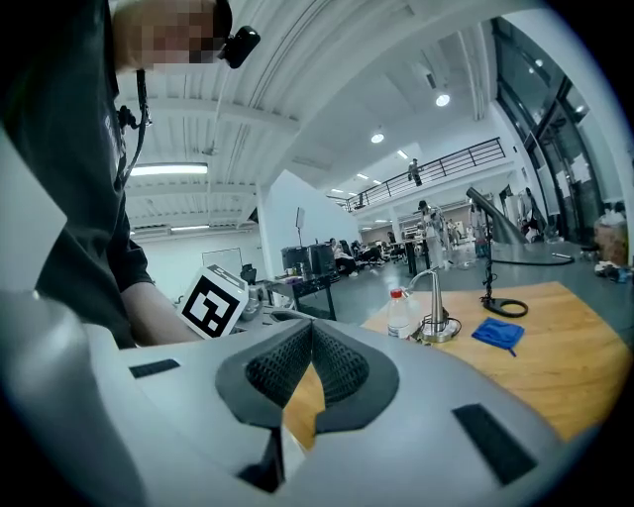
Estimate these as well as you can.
Depth to the spot at column 249, row 260, please. Reply in plain English.
Answer:
The distance from the camera to the spot at column 249, row 260 comes out to 4.30 m.
how far between the spot at column 280, row 343 and the spot at column 204, row 271
Reply in plain English.
Answer:
Measured in 3D, the distance from the spot at column 280, row 343 to the spot at column 204, row 271 is 0.12 m.
Estimate, in the real 3D scene, the distance from the spot at column 430, row 133 to the spot at column 295, row 231. Reply in plain English.
Answer:
The actual distance between the spot at column 430, row 133 and the spot at column 295, row 231 is close to 5.71 m.
distance from camera to the spot at column 295, row 231? Reply in plain English.
Answer:
The depth at the spot at column 295, row 231 is 3.37 m.
